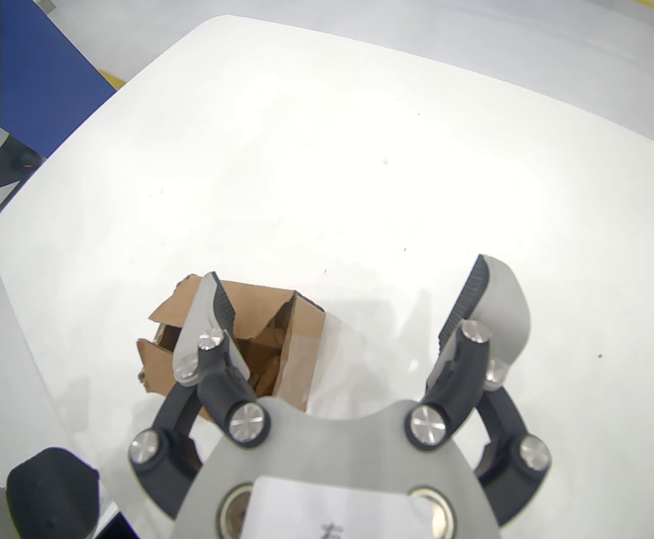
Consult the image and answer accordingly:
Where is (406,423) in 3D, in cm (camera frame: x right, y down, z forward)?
(1.6, 3.8, 5.5)

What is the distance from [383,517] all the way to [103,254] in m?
0.384

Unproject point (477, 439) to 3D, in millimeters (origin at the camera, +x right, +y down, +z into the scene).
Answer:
(101, 130, 169)

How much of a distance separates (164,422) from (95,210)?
387mm

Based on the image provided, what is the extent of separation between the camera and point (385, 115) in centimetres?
29.5

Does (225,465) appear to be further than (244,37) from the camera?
No

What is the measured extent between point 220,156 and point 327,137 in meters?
0.141

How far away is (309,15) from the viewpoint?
166.9cm

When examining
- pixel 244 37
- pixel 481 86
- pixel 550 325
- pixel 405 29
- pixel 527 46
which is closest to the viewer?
pixel 550 325

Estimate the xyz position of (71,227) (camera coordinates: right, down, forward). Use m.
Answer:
(-0.367, -0.040, 0.310)

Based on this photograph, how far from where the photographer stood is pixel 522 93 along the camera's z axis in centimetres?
27.7

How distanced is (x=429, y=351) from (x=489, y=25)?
6.627ft

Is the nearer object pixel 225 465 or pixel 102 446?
pixel 225 465

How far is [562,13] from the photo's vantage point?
1.326 m

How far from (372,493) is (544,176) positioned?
301 mm

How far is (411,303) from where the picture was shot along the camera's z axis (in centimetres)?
21.1

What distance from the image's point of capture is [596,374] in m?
0.172

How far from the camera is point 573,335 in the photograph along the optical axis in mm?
184

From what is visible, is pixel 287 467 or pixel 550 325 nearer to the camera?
pixel 287 467

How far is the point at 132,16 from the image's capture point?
7.279 ft

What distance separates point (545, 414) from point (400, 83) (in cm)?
37.2

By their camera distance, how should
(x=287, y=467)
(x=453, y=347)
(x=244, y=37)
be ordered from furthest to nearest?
1. (x=244, y=37)
2. (x=453, y=347)
3. (x=287, y=467)

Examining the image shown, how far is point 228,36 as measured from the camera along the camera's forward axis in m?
0.427
